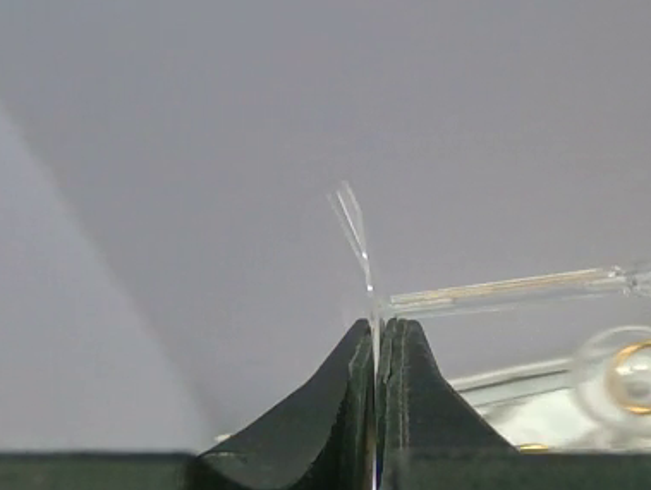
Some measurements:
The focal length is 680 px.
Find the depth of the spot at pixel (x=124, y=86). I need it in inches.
21.4 in

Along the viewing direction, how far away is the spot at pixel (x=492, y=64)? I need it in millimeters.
537 mm

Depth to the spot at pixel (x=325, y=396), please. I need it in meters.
0.099 m

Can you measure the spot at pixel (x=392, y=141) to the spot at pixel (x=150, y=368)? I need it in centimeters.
32.9 cm

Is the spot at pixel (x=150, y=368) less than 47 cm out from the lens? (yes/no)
No

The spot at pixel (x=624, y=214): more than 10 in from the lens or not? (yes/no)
Yes

